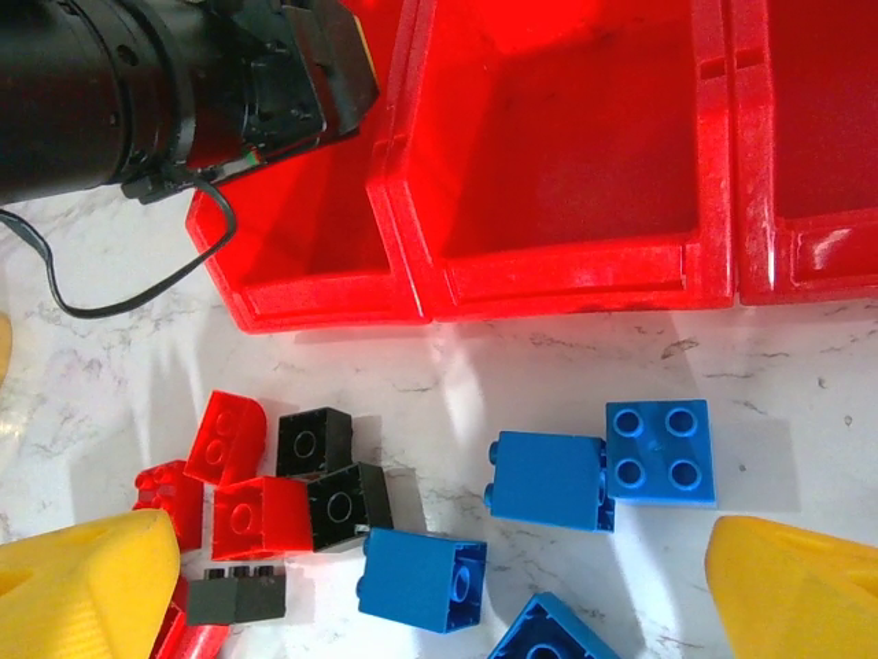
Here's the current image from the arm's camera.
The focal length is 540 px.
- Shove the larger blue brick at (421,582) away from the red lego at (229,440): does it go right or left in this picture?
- right
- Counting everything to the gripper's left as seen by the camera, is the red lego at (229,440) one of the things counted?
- yes
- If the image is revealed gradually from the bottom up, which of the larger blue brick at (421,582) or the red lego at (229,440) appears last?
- the red lego
